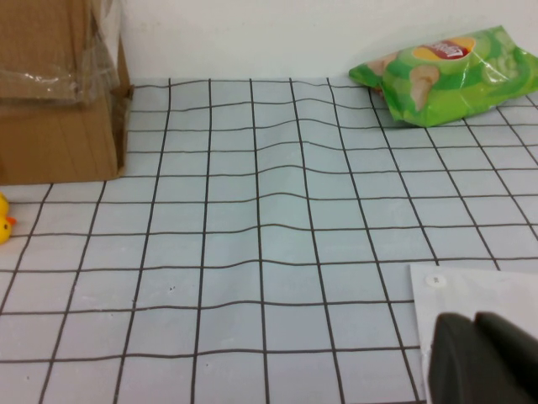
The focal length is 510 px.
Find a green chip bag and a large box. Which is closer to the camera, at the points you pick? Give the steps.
Green chip bag: at (452, 79), depth ≈ 57.3 cm
Large box: at (62, 126), depth ≈ 45.2 cm
Depths: 45.2 < 57.3
Answer: large box
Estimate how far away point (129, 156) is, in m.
0.544
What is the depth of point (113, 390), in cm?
35.3
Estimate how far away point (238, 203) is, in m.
0.497
